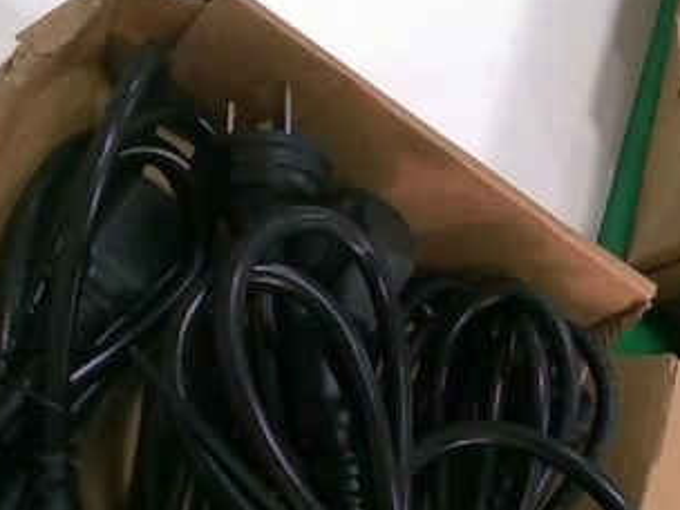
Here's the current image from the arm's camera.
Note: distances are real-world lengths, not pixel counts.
Please compute the straight-line distance between point <274, 50> and point <291, 166>. around 0.033 meters
Quick one: depth of point <553, 171>? around 0.363 meters
If I'm looking through this camera, how far away is point <274, 50>? around 0.237 meters
